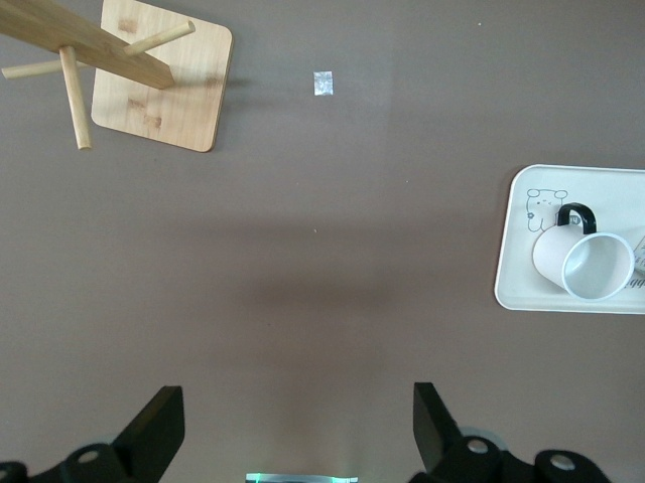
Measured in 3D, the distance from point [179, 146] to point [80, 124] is 23.6 cm.
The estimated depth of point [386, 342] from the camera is 60.9 cm.
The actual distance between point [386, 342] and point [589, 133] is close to 41.9 cm.
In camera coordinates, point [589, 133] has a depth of 54.2 cm.
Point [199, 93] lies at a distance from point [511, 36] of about 41.6 cm.
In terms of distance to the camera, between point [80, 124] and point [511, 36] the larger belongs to point [511, 36].
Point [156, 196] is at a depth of 54.4 cm.
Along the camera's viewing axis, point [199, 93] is 50.6 cm out.
